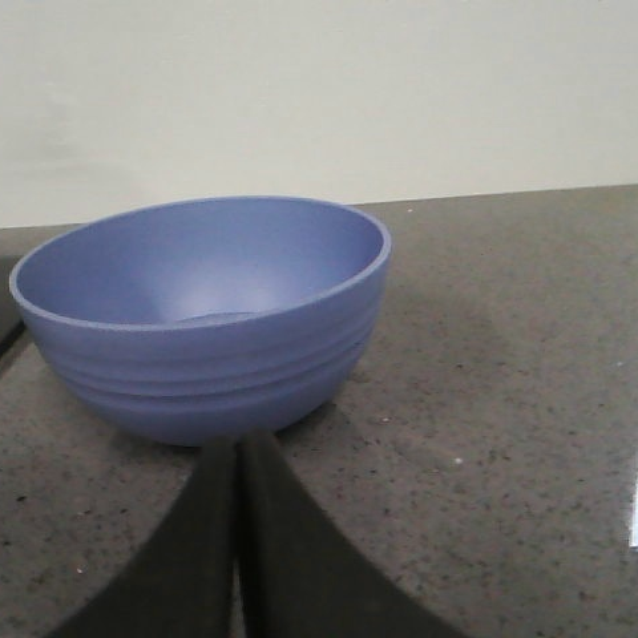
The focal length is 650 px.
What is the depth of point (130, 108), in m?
0.56
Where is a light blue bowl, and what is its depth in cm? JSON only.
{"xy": [181, 338], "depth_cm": 19.8}
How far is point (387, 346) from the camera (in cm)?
32.3
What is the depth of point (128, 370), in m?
0.21
